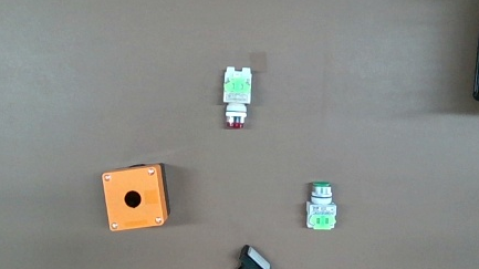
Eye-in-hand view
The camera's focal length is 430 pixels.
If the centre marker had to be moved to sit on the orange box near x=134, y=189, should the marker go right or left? left
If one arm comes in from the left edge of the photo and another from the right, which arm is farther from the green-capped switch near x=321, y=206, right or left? left
